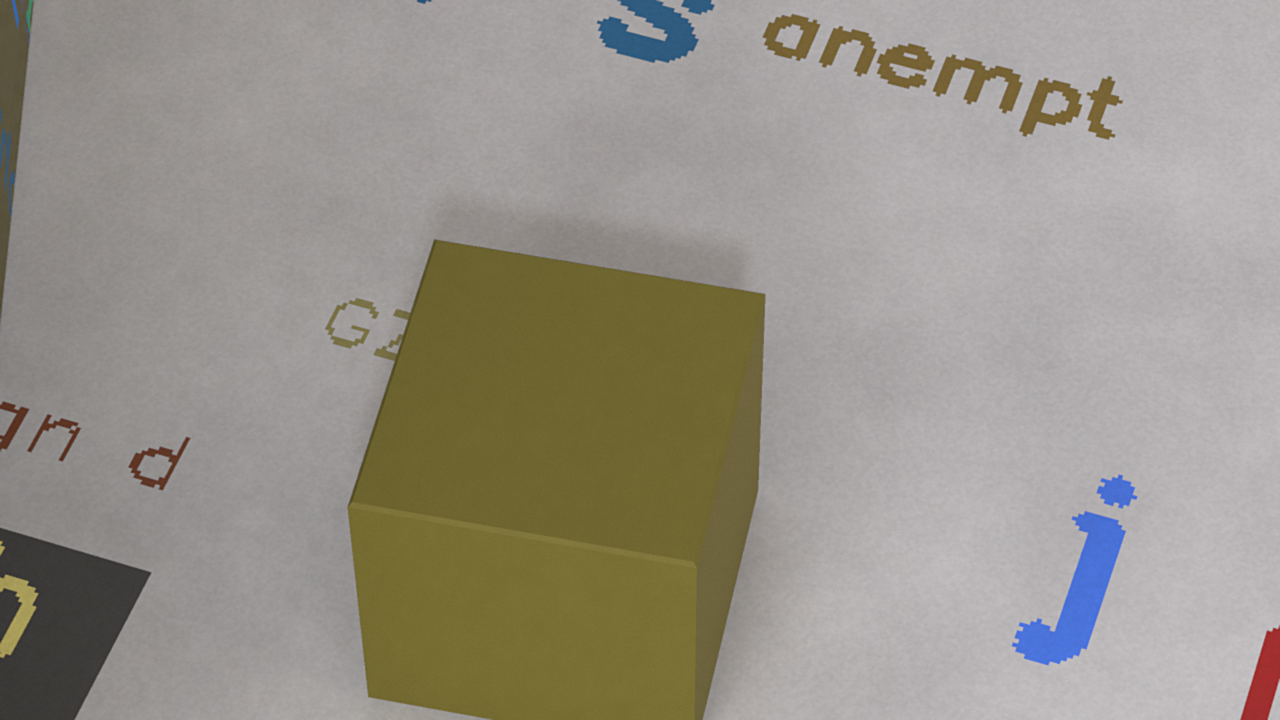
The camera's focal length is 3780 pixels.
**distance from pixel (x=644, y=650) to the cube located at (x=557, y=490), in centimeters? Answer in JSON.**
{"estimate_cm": 2.5}

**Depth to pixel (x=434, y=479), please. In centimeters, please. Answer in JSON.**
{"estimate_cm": 46.7}

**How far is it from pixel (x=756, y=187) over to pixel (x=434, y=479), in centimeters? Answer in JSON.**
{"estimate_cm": 10.5}

